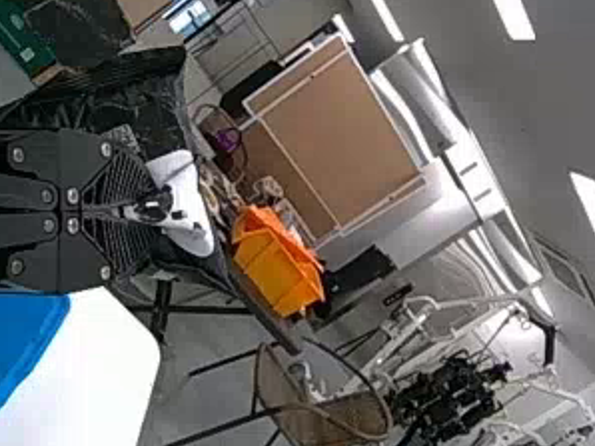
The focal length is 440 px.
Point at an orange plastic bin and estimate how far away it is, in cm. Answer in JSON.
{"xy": [280, 265], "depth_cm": 137.4}
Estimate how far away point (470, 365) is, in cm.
273.9
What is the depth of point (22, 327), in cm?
43.5
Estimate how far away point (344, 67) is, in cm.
336.9
